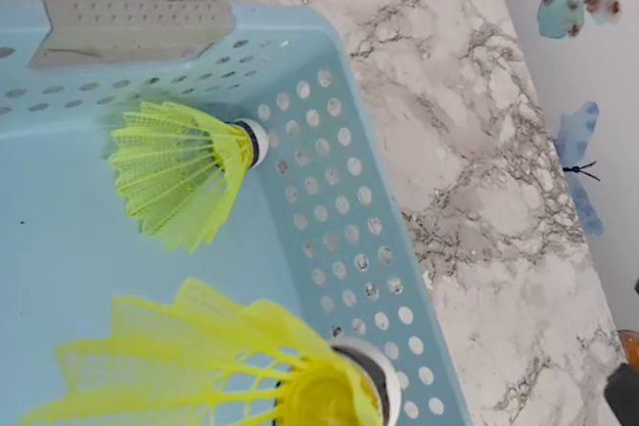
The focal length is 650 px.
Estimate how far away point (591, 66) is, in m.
0.716
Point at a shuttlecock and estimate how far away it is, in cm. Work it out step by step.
Position in the image: (184, 157)
Endpoints: (139, 225), (206, 114)
Size in the image = √((206 - 139)² + (225 - 114)²) = 130 px
Real size ≈ 5.9 cm
Depth = focal length · real size / size in the image = 650 · 5.9 / 130 = 29.5 cm
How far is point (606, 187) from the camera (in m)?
0.721
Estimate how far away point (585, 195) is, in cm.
73.8
